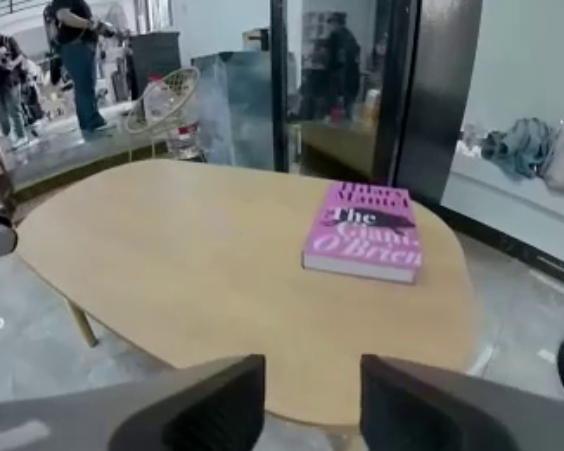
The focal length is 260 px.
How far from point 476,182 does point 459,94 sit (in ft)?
1.95

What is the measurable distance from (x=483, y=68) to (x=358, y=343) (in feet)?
4.62

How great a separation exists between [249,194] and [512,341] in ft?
3.12

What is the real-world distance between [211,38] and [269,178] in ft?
7.94

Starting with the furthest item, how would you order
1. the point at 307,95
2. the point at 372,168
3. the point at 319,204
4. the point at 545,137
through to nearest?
the point at 545,137 > the point at 307,95 > the point at 372,168 > the point at 319,204

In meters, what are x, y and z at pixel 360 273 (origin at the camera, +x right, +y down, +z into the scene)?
(0.106, 0.066, 0.338)

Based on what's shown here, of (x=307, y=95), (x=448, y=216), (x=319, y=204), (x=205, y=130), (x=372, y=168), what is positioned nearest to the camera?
(x=319, y=204)

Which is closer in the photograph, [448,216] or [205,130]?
[448,216]

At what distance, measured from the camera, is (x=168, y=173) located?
0.70 meters

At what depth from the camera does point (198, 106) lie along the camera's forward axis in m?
1.72

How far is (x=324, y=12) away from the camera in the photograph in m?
0.50

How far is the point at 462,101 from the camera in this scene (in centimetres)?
62.8

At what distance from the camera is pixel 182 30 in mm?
2615

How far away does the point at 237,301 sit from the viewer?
1.052ft

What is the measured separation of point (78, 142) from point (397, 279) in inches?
105.45

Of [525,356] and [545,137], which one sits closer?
[525,356]

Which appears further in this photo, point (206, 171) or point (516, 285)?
point (516, 285)

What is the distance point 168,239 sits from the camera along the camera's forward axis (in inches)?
17.32

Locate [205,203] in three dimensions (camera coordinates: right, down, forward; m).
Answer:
(-0.162, -0.047, 0.544)

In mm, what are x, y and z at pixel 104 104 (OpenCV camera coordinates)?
(-3734, -2506, 4716)

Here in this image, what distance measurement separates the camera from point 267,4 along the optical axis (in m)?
1.53

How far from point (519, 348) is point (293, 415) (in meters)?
0.90

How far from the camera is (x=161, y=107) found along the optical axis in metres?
1.93
